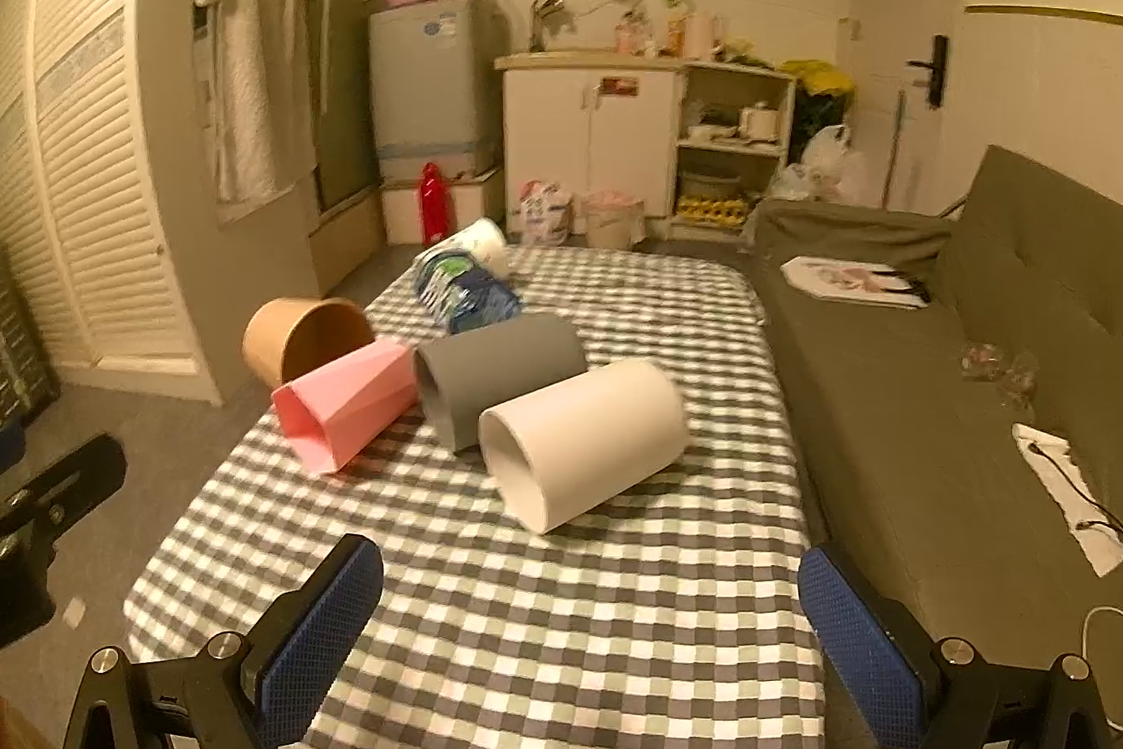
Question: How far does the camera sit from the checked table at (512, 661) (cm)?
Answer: 20.3cm

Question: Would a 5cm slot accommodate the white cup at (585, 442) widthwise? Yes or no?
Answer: No

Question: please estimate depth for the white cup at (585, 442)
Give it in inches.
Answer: 9.6in

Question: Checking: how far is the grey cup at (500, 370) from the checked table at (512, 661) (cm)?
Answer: 16.3cm

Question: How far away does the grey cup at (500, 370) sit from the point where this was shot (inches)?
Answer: 11.5in

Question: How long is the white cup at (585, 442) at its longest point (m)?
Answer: 0.118m

